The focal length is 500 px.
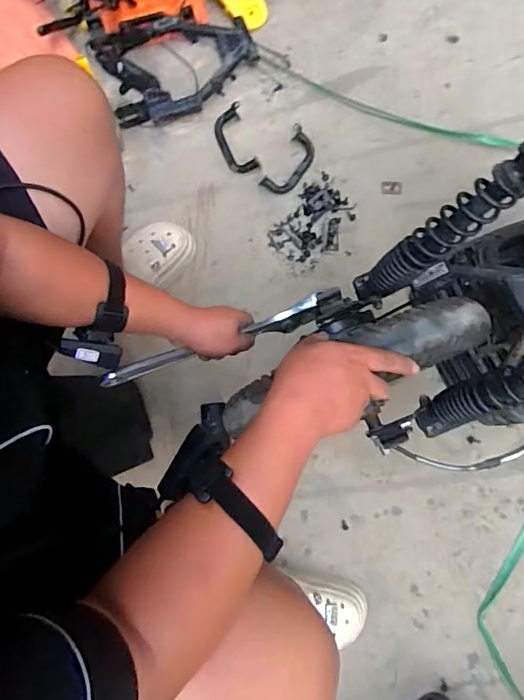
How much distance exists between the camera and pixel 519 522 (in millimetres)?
915

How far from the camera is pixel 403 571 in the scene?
911mm

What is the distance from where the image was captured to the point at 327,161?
1.063 meters

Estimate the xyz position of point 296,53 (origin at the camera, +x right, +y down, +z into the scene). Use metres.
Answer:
(0.077, -0.658, 1.107)

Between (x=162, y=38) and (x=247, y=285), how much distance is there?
602mm

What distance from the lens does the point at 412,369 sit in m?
0.528

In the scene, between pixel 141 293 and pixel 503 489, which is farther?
pixel 503 489

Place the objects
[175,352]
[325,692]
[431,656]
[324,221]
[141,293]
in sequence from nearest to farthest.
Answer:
1. [325,692]
2. [141,293]
3. [175,352]
4. [431,656]
5. [324,221]

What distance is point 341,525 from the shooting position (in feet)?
3.040

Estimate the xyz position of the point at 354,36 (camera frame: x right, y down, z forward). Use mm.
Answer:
(209, -704, 1119)

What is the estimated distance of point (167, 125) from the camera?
1.088m

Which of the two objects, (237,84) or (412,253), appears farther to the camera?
(237,84)

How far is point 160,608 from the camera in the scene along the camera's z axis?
344 millimetres

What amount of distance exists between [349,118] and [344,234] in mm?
269

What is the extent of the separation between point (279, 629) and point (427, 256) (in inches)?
17.06

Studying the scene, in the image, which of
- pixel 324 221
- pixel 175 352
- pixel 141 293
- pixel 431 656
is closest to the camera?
pixel 141 293

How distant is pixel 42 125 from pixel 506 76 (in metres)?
1.043

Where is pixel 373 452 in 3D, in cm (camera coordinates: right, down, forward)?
(20.8, 19.0, 92.7)

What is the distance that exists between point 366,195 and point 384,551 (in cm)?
71.0

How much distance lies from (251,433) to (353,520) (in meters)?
0.586

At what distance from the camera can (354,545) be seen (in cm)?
91.8

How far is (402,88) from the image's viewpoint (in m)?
1.080
